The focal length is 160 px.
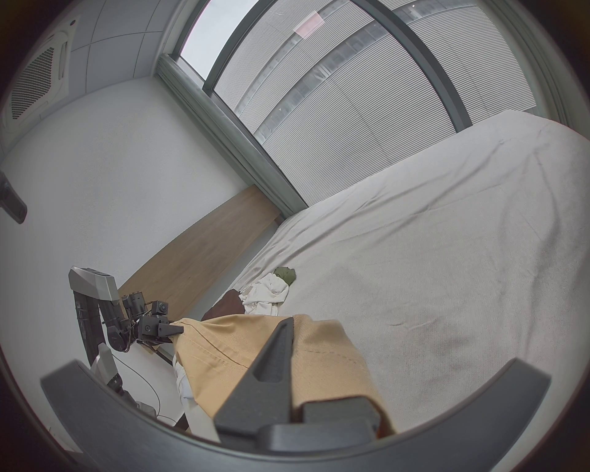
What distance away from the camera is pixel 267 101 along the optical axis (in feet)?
3.541

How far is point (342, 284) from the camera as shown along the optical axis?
1.265ft

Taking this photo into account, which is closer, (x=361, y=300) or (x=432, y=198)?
(x=361, y=300)

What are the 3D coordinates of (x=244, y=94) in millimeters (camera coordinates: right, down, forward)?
(-449, -1269, 1097)

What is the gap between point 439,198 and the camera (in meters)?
0.349

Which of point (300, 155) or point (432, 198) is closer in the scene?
point (432, 198)

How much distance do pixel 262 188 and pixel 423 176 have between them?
125.5 centimetres

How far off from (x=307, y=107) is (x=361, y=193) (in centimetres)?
80.0

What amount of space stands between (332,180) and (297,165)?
330mm

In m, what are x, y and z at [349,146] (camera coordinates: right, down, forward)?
(0.402, -0.657, 1.038)

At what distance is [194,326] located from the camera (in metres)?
0.225

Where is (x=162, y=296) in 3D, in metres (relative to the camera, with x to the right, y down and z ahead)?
(-0.782, 0.358, 0.735)

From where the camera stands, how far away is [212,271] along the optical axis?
98.4 centimetres

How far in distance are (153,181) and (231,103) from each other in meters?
1.015

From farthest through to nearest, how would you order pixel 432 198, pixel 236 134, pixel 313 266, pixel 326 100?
pixel 236 134, pixel 326 100, pixel 313 266, pixel 432 198

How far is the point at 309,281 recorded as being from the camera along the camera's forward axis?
1.610 ft

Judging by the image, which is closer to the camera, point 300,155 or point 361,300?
point 361,300

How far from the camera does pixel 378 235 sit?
43.5 centimetres

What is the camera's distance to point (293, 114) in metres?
1.072

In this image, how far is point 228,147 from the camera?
1267 millimetres

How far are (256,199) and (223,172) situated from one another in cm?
42.1

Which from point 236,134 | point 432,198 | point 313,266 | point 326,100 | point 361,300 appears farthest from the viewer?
point 236,134

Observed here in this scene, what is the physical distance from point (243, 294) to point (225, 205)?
831 millimetres
